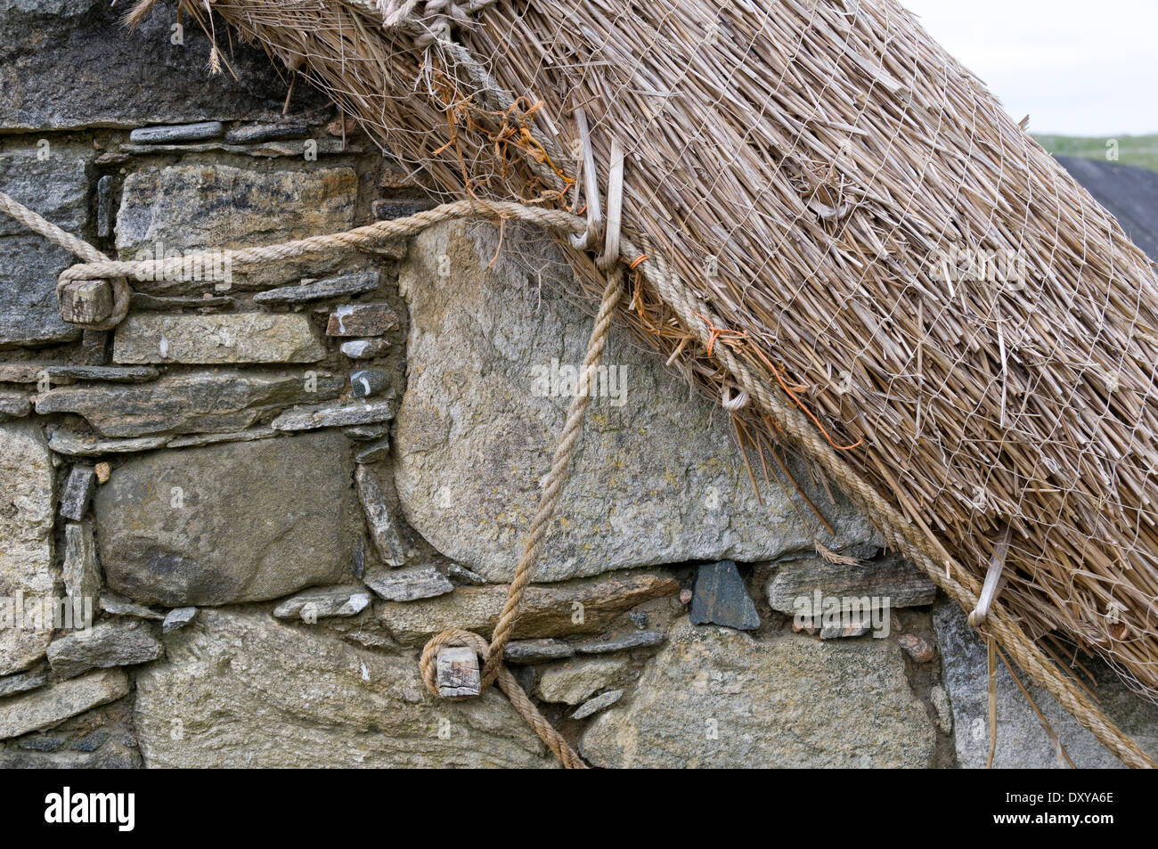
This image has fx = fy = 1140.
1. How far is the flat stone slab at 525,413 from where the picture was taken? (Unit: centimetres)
134.2 cm
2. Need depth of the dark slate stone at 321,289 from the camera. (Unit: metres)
1.330 m
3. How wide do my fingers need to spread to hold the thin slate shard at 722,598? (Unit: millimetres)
77 mm
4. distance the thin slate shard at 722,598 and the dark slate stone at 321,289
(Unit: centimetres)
60.0 cm
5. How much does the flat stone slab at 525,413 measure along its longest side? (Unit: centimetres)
61.0 cm
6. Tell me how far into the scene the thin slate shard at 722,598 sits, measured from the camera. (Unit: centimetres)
136.6 cm
